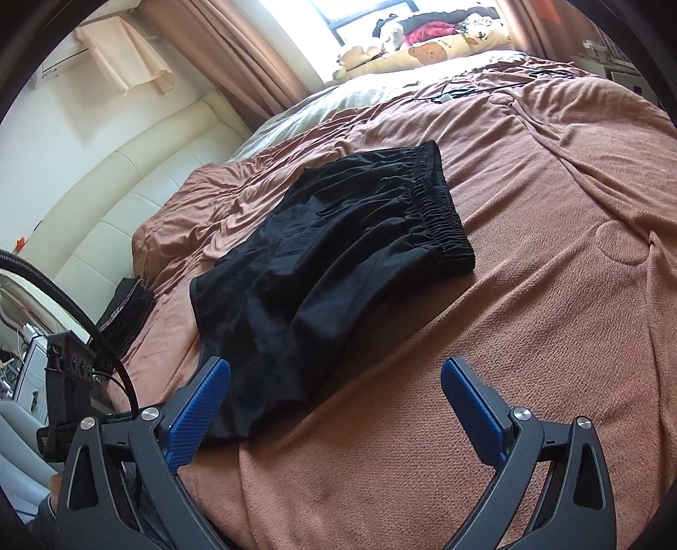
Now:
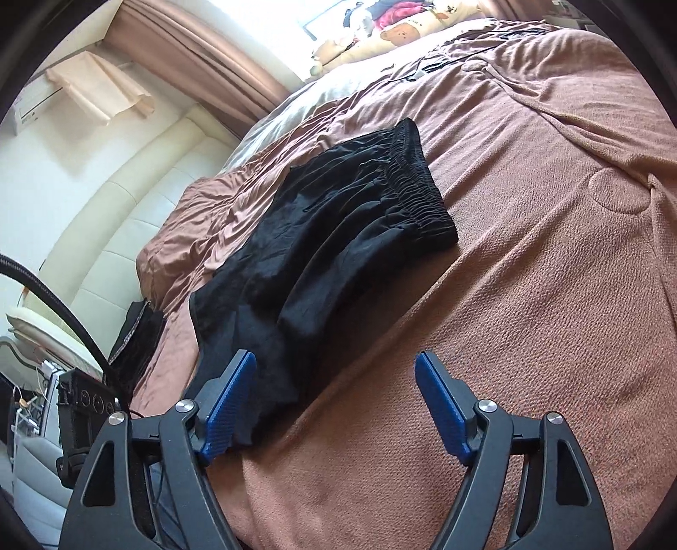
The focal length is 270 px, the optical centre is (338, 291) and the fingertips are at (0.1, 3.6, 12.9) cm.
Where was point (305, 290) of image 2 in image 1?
[323, 294]
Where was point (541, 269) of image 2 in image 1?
[546, 303]
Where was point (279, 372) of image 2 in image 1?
[288, 371]
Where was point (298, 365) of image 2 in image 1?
[310, 365]
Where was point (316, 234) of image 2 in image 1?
[336, 240]
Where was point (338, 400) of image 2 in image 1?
[348, 403]
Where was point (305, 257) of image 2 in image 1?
[324, 261]
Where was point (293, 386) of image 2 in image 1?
[302, 386]
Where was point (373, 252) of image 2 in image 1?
[402, 268]
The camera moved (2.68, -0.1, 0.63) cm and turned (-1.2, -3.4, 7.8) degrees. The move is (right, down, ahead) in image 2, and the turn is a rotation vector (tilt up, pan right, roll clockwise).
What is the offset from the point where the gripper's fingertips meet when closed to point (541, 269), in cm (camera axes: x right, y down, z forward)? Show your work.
Match in image 1: (546, 303)
Lens distortion: too large to triangulate
Depth by eye ≈ 12.3 cm
Right of the camera ≈ 11.8 cm
Down from the camera ≈ -1.3 cm
Offset = (right, down, depth) - fingertips = (11.8, -1.3, 12.3) - (0.1, 3.6, 12.9) = (11.7, -4.9, -0.6) cm
Would closing now pinch that exact spot? no
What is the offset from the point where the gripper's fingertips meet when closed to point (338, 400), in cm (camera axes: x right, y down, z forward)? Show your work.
Match in image 1: (348, 403)
Lens distortion: small
Corrected for the turn = (348, 403) rotated by (1.2, 3.4, -7.8) degrees = (379, 394)
Disparity in x = 379 - 338 = 41 px
Pixels from centre = 379 - 338 = 41 px
Depth = (focal length * move right - pixels from centre * move ahead) / disparity = (270 * 2.68 - 41 * 0.63) / 41 = (723.6 - 25.83) / 41 = 697.77 / 41 = 17.0 cm
Right of the camera ≈ 0.0 cm
Down from the camera ≈ 7.2 cm
Offset = (right, down, depth) - fingertips = (0.0, 7.2, 17.0) - (0.1, 3.6, 12.9) = (-0.1, 3.6, 4.1) cm
Would closing now pinch that exact spot? no
